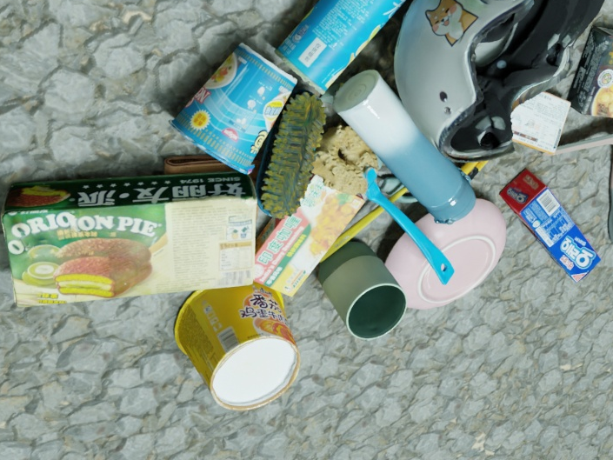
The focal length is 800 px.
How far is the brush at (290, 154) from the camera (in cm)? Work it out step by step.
Edges: (307, 90), (272, 217)
True size across the view ≈ 14.4 cm
Size in the image = √((307 - 272)² + (217 - 90)²) = 132 px
Distance = focal length · true size / size in the image = 800 · 14.4 / 132 = 87.3 cm
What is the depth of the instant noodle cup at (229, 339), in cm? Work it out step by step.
Edges: (178, 347), (297, 347)
True size across the view ≈ 14.3 cm
Size in the image = 297 - 178 = 119 px
Distance = focal length · true size / size in the image = 800 · 14.3 / 119 = 96.1 cm
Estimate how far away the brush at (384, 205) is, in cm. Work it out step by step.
Edges: (350, 128), (443, 284)
True size across the view ≈ 21.5 cm
Size in the image = √((443 - 350)² + (284 - 128)²) = 182 px
Distance = focal length · true size / size in the image = 800 · 21.5 / 182 = 94.5 cm
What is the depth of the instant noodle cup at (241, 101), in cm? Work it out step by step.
Edges: (269, 60), (206, 153)
True size across the view ≈ 11.5 cm
Size in the image = √((269 - 206)² + (153 - 60)²) = 112 px
Distance = focal length · true size / size in the image = 800 · 11.5 / 112 = 82.1 cm
